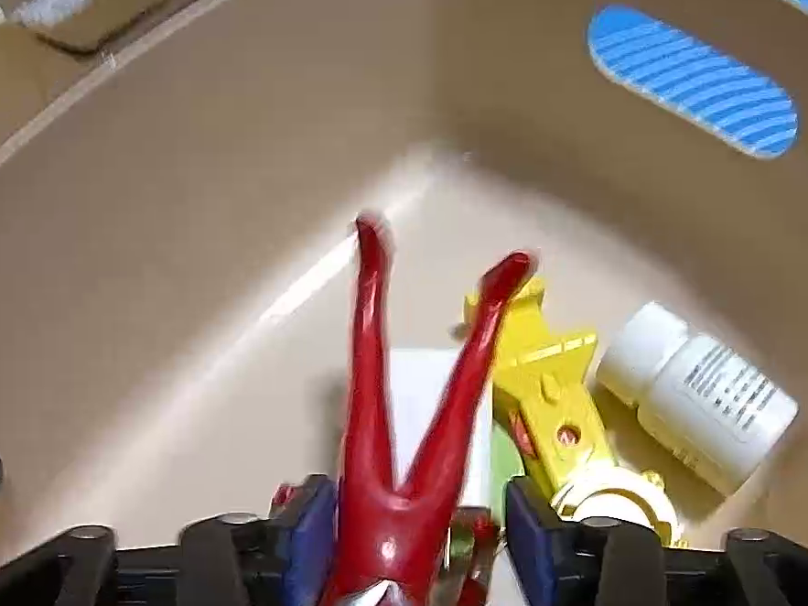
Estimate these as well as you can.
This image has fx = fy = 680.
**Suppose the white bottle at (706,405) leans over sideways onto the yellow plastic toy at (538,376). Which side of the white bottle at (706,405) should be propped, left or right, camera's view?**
Left

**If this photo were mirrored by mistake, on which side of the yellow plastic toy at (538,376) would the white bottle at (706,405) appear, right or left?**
Left

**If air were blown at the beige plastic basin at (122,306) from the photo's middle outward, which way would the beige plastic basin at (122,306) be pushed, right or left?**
Left

